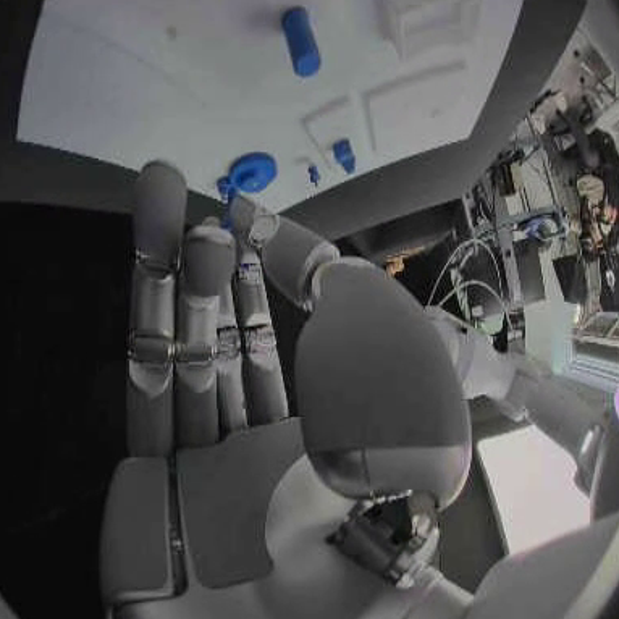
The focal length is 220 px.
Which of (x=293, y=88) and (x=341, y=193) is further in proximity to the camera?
(x=341, y=193)

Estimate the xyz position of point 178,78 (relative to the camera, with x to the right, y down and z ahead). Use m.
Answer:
(-0.088, -0.130, 0.099)

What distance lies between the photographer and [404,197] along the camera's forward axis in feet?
1.671

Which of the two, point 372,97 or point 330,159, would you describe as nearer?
point 372,97

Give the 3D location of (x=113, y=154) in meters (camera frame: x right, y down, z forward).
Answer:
(-0.178, -0.114, 0.127)

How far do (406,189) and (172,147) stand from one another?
1.575ft

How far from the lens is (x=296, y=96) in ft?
0.509

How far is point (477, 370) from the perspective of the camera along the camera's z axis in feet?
1.057

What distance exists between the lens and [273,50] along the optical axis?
107 mm

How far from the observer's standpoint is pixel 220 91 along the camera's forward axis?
0.413 feet

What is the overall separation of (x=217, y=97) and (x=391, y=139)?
224 millimetres

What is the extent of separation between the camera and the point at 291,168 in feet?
0.885

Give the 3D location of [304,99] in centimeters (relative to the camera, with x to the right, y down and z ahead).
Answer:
(-0.1, -15.2, 16.1)

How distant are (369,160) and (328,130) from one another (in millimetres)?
114

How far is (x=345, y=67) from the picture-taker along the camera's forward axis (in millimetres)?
134

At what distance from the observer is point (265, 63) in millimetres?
116

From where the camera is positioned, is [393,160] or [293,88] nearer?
[293,88]

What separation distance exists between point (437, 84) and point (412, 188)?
325mm

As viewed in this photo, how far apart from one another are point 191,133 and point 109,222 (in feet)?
0.594

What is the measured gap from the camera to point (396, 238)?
141.3 centimetres

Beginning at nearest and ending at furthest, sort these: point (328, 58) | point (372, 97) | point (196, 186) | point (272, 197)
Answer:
point (328, 58) < point (372, 97) < point (196, 186) < point (272, 197)

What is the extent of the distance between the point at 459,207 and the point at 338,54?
1.421 meters

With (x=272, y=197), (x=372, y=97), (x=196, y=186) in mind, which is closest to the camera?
(x=372, y=97)
